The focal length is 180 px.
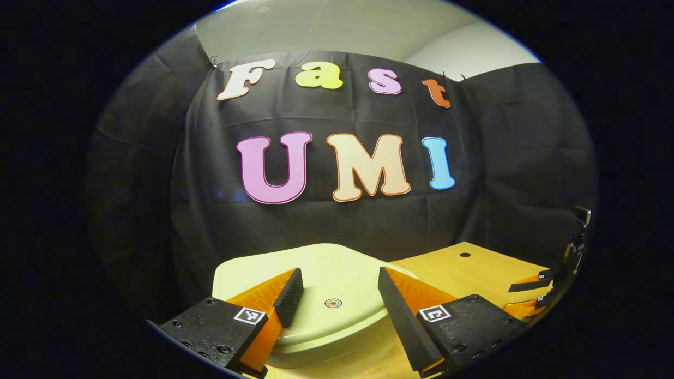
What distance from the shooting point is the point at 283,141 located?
62.2cm

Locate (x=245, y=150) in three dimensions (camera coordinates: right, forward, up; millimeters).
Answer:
(-362, 608, 176)

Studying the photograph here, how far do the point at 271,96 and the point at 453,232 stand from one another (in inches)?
47.14

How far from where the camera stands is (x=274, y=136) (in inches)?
24.71

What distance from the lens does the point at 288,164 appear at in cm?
62.6

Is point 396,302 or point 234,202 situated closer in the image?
point 396,302

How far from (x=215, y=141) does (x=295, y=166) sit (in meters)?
0.397

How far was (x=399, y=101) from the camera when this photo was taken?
0.751 meters

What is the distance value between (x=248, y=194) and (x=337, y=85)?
0.687 meters

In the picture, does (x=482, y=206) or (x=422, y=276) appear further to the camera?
(x=482, y=206)

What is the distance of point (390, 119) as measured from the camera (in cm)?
73.0

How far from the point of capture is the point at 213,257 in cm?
58.3

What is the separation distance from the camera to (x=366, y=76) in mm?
743

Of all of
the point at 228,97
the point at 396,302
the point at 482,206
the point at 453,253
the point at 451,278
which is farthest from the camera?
the point at 482,206

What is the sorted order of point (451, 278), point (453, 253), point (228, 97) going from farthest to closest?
1. point (453, 253)
2. point (228, 97)
3. point (451, 278)

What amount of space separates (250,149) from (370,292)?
26.59 inches

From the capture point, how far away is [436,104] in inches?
31.28

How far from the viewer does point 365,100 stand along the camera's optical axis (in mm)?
722

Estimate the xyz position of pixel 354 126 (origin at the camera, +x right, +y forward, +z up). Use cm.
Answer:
(7.4, 69.2, 30.1)

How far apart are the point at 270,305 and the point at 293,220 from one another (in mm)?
581

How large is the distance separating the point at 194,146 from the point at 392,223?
978mm

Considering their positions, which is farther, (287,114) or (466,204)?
(466,204)

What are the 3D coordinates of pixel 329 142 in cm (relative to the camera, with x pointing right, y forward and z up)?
(-2.9, 65.9, 20.8)
